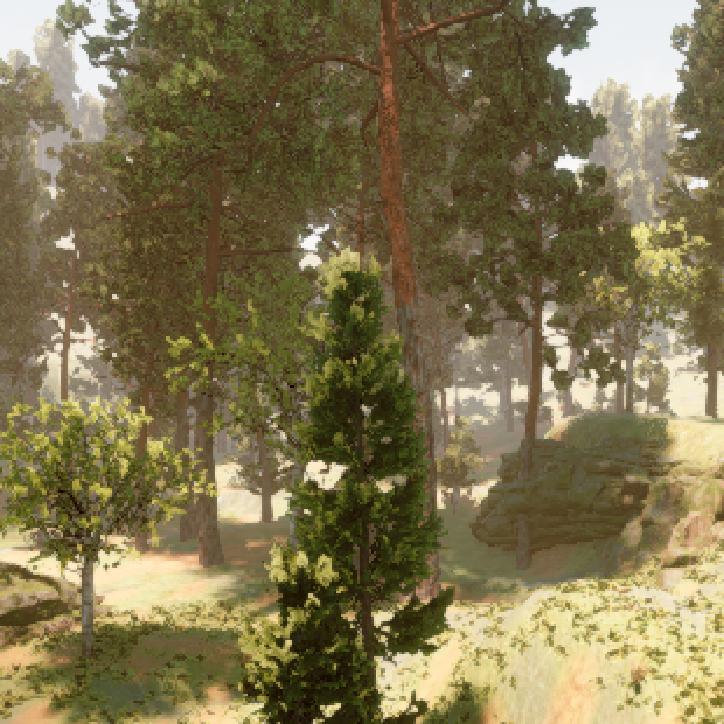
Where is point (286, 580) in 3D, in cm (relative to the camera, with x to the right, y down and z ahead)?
(-183, 558, 1871)

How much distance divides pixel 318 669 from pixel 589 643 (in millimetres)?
8060

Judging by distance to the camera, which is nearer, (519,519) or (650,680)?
(650,680)

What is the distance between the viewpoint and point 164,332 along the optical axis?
47920 mm

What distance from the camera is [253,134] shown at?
34.1 meters

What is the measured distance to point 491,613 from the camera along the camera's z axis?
28762mm

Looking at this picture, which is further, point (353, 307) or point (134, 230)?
point (134, 230)

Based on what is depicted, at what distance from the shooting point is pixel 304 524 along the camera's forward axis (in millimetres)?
20243

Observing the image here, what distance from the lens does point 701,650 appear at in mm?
18589

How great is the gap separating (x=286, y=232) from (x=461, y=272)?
56.2 feet

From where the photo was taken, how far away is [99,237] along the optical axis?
60.9 meters

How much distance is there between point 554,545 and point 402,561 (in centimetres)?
2522

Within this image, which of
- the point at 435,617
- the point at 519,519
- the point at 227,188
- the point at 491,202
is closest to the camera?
the point at 435,617

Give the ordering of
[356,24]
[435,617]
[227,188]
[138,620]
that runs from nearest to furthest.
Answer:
[435,617] < [138,620] < [356,24] < [227,188]

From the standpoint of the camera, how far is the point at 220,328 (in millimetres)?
54882

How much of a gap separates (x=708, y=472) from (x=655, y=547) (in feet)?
14.6

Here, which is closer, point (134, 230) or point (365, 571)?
point (365, 571)

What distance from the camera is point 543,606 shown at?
77.9 feet

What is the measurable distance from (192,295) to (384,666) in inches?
1115

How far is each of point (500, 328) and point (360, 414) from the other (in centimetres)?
5444

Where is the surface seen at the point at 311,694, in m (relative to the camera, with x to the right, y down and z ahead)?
(-1.23, 8.68, 18.87)

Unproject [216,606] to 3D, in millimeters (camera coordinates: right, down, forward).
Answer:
(-7041, 12233, 36951)

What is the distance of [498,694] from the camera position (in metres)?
22.7
